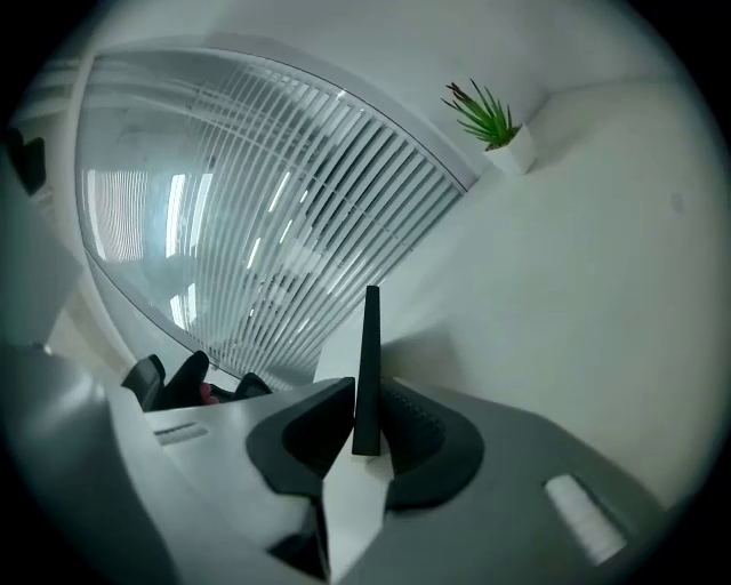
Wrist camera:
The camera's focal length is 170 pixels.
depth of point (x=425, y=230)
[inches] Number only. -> 13.5
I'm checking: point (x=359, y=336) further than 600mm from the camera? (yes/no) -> no
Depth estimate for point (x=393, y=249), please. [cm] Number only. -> 36.8
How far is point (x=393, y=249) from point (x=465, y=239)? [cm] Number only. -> 16.8
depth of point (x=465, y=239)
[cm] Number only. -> 22.2
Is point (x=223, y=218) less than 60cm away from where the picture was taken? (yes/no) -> yes
